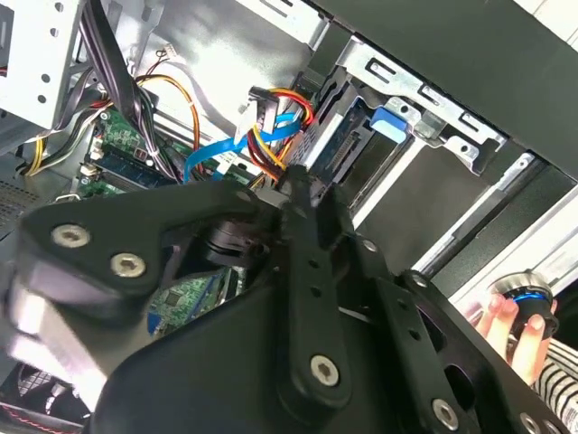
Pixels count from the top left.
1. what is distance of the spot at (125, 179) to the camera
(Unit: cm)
31.0 centimetres.
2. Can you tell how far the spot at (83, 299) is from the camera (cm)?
6.4 centimetres.
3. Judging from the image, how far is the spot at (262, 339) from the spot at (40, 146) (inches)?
12.5 inches.
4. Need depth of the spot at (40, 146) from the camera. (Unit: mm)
300 millimetres.
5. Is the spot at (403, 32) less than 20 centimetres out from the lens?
Yes.
